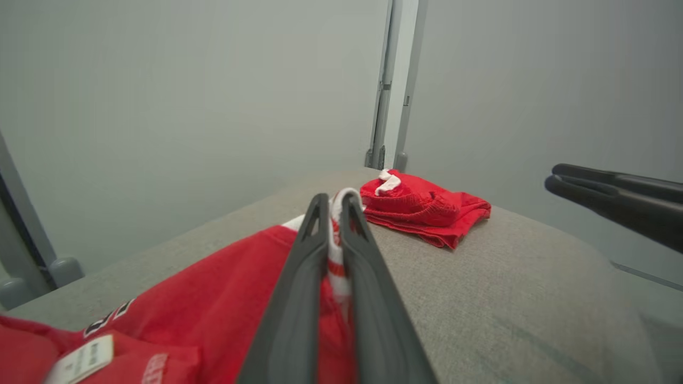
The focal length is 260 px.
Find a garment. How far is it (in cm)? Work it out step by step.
Location: (411, 206)
Endpoints: (360, 189), (471, 226)
Apparent size = sqrt((471 - 360)^2 + (226 - 189)^2) = 117 px
Real size: about 15.6 cm
Depth = focal length * real size / apparent size = 260 * 15.6 / 117 = 34.7 cm
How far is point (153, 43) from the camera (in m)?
0.44
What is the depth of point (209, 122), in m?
0.56
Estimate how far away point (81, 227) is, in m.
0.44
